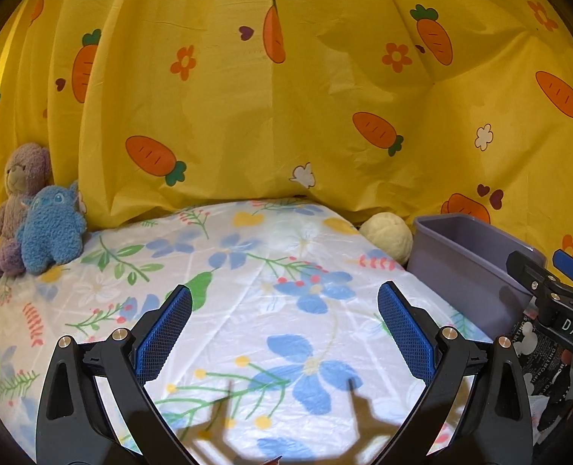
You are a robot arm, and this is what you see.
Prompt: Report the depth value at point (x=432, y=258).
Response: 27.2cm

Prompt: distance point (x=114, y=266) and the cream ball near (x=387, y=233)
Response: 54.4cm

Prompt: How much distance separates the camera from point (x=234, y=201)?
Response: 51.5cm

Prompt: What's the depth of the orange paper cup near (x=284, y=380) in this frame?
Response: not found

